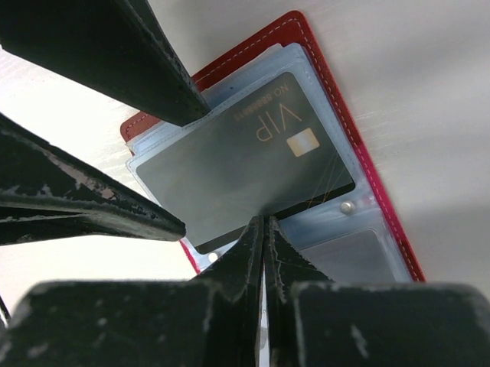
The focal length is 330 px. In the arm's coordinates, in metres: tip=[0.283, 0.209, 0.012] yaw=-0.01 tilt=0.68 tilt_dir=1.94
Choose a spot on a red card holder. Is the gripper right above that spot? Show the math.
Red card holder: pixel (288, 30)
Where the gripper would land: (267, 217)
Gap right in the image ≈ 0.009 m
Gap up in the image ≈ 0.080 m
Image right, in the arm's axes = (cos(yaw), sin(yaw)) = (cos(-0.01), sin(-0.01)) = (1.000, -0.010)
Image up, in the arm's axes = (-sin(yaw), cos(yaw)) = (0.010, 1.000)
Move = gap right * image right + gap up * image up = 0.009 * (1.000, -0.010) + 0.080 * (0.010, 1.000) = (0.010, 0.080) m
New position = tip + move = (0.283, 0.209) + (0.010, 0.080) = (0.293, 0.289) m
Distance to move = sqrt(0.010^2 + 0.080^2) = 0.081 m
Lined up (within 0.02 m)? 0.081 >= 0.02, so no
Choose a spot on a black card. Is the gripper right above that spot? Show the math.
Black card: pixel (256, 164)
Where the gripper would land: (267, 217)
Gap right in the image ≈ -0.003 m
Gap up in the image ≈ 0.027 m
Image right, in the arm's axes = (cos(yaw), sin(yaw)) = (cos(-0.01), sin(-0.01)) = (1.000, -0.010)
Image up, in the arm's axes = (-sin(yaw), cos(yaw)) = (0.010, 1.000)
Move = gap right * image right + gap up * image up = -0.003 * (1.000, -0.010) + 0.027 * (0.010, 1.000) = (-0.003, 0.027) m
New position = tip + move = (0.283, 0.209) + (-0.003, 0.027) = (0.280, 0.236) m
Distance to move = sqrt((-0.003)^2 + 0.027^2) = 0.027 m
Lined up (within 0.02 m)? 0.027 >= 0.02, so no
